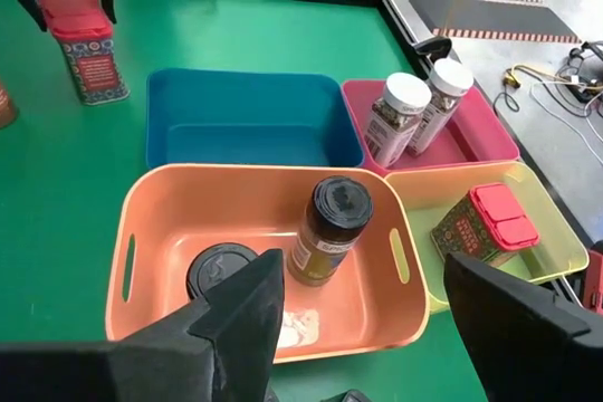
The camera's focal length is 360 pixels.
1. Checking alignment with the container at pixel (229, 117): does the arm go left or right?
left
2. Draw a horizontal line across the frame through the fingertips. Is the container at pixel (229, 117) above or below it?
above
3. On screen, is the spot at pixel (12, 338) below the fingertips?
yes
